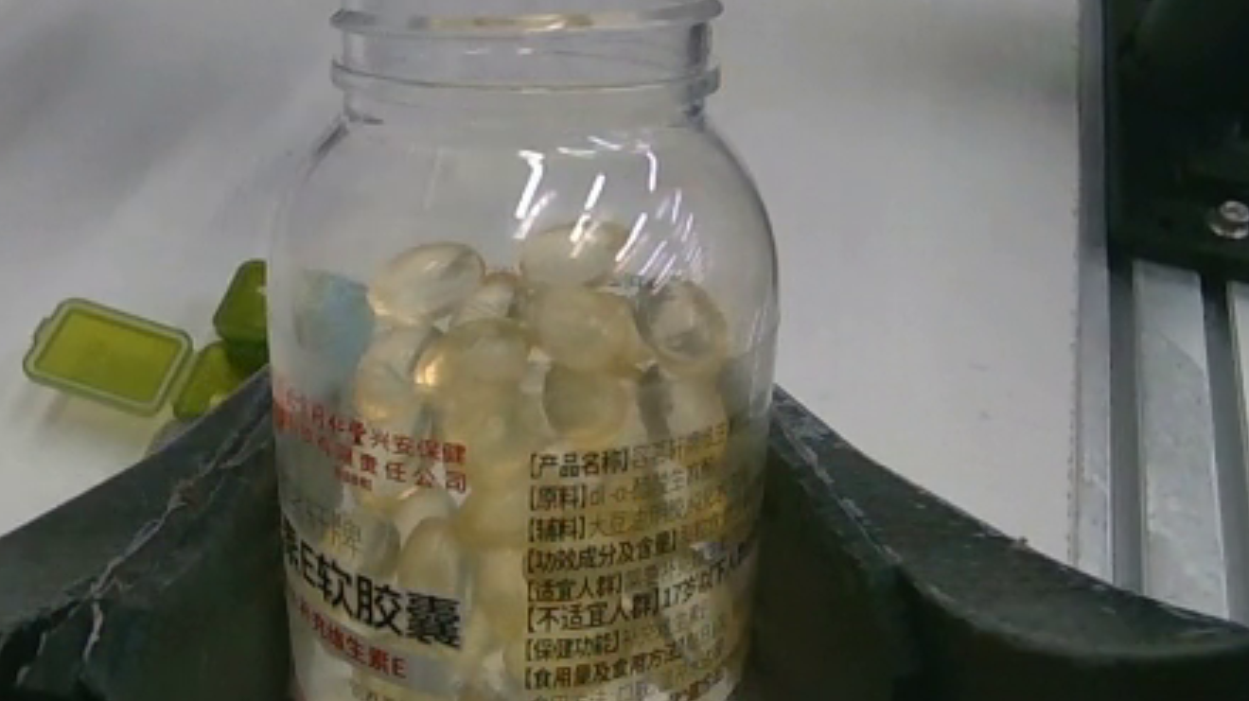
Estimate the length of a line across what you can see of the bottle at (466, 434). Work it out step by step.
True size ≈ 4.7 cm
Edge pixels: (276, 434), (765, 434)
Size in pixels = 765 - 276 = 489 px
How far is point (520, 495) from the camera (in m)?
0.10
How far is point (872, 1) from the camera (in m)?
0.47
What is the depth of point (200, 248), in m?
0.37
